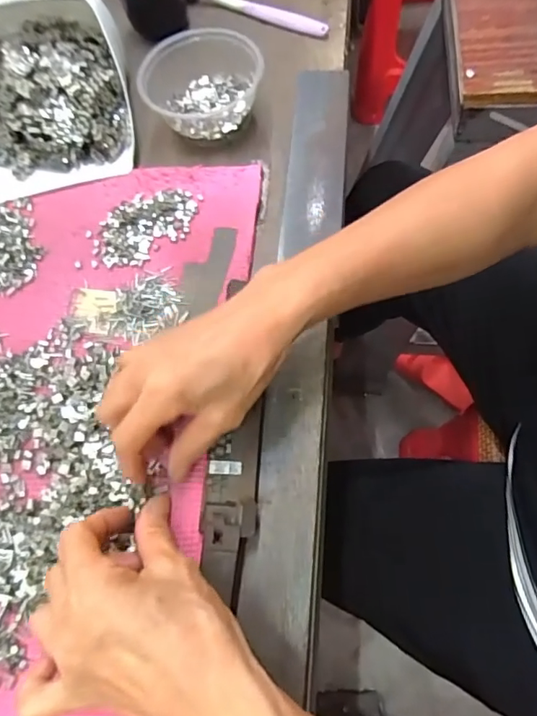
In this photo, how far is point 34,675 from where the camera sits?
0.28 meters

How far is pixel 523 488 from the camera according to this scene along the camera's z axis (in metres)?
0.42

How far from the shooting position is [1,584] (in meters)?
0.32

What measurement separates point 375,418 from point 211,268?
72.6cm

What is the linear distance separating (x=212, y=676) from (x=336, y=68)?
49.5cm

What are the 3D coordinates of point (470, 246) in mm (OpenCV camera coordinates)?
(129, -72, 313)

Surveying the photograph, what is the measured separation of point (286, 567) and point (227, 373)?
13.1 cm

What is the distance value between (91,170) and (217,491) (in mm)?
307

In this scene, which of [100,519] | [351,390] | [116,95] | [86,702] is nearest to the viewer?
[86,702]

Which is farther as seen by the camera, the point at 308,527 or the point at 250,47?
the point at 250,47

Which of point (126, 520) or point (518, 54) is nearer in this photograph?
point (126, 520)

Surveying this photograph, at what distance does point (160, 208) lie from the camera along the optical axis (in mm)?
417

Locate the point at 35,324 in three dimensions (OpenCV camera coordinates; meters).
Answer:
(-0.177, -0.027, 0.398)

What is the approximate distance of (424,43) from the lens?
2.325 feet

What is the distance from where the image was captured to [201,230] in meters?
0.41

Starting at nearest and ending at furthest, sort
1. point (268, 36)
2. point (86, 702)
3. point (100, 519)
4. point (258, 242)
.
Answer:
point (86, 702) < point (100, 519) < point (258, 242) < point (268, 36)

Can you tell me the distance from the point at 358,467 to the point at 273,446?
0.25 meters

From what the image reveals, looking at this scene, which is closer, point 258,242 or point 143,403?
point 143,403

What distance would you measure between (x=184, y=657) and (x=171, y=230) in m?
0.30

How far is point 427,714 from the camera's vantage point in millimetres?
853

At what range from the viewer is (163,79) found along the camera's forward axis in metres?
0.47

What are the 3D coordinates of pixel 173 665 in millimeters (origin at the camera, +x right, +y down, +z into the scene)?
(-42, 138, 239)

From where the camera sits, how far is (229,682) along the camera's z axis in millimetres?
235
